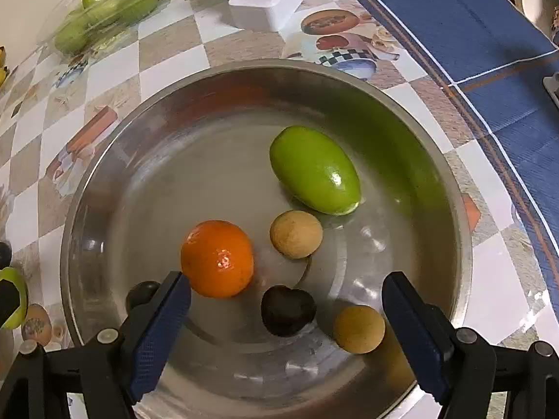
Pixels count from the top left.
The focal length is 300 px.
Of the dark round fruit at (286,309) and the green fruit at (314,168), which is smaller once you account for perspective?
=> the dark round fruit
If the robot picked up the dark round fruit at (286,309) and carried it over to the steel bowl at (241,397), would it move up or down in the image?
=> down
To land on the green fruit at (314,168), should the dark round fruit at (286,309) move up or down on screen?
=> up
